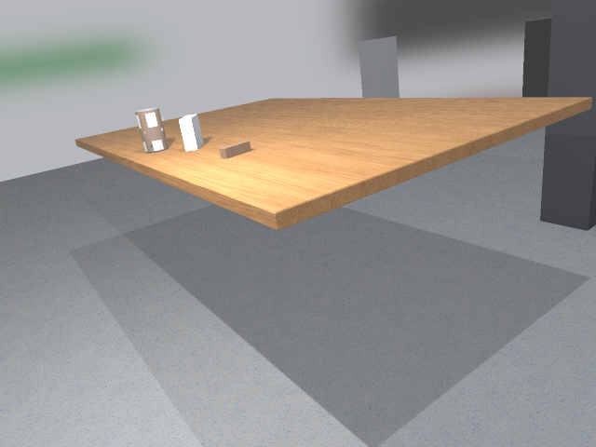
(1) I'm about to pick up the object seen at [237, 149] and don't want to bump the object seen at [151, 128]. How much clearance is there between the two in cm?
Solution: 29.8
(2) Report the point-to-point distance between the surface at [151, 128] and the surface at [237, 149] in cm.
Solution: 33.1
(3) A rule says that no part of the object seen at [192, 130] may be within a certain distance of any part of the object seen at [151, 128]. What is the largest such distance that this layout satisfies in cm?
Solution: 7.3
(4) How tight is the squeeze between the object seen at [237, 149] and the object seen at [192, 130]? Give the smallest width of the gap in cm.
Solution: 17.0
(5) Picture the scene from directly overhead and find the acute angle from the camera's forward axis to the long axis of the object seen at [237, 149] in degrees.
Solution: 46
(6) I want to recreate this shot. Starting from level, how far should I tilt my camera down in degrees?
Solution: 21
